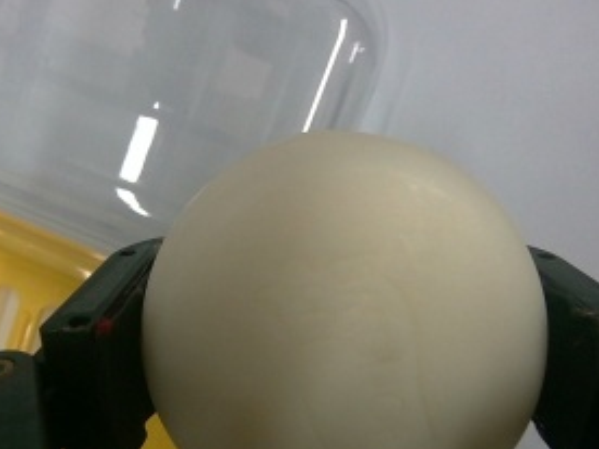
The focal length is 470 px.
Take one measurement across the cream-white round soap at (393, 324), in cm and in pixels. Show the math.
True size: about 6.5 cm
Edge pixels: (144, 324), (545, 324)
Apparent size = 545 - 144 = 401 px
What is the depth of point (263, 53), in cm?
15.0
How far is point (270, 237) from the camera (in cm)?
6.8
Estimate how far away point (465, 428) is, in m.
0.070
